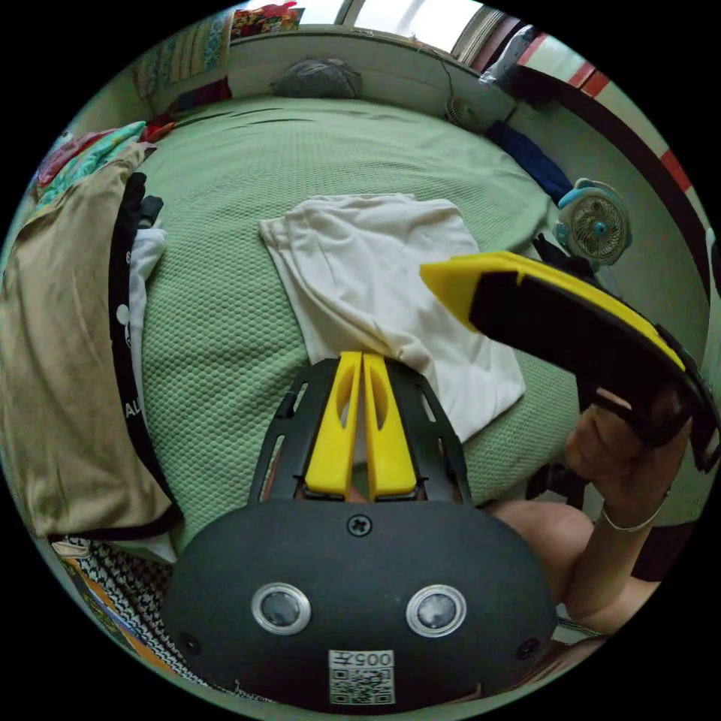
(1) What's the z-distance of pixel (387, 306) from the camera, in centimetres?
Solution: ~19.5 centimetres
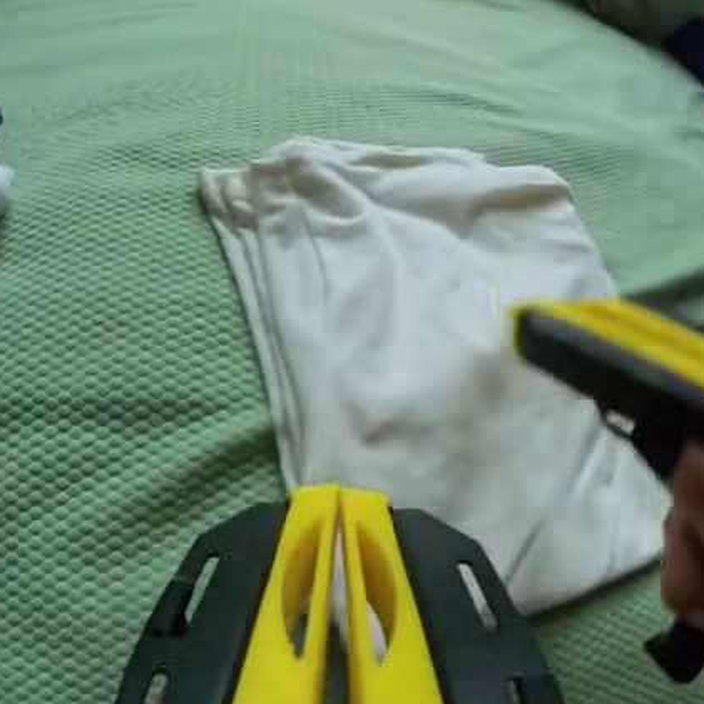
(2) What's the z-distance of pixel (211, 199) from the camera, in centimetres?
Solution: ~26.8 centimetres
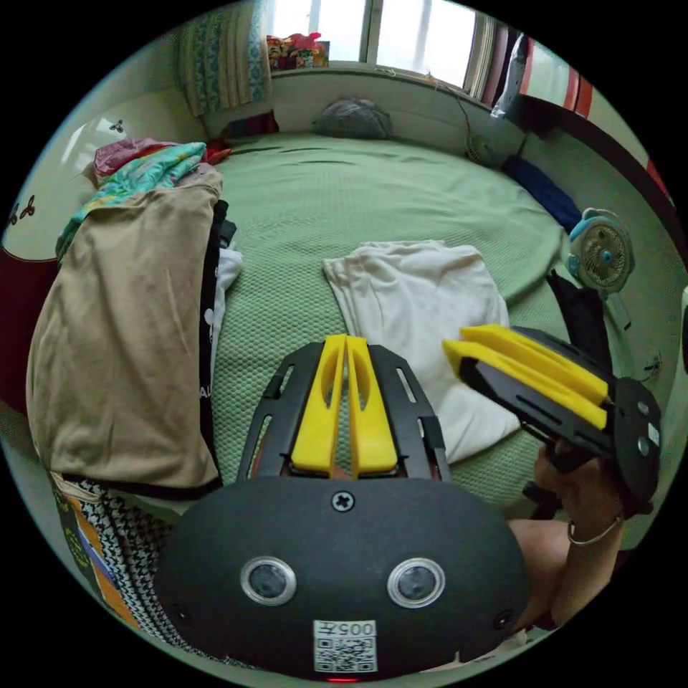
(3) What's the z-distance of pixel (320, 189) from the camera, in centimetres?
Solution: ~35.2 centimetres
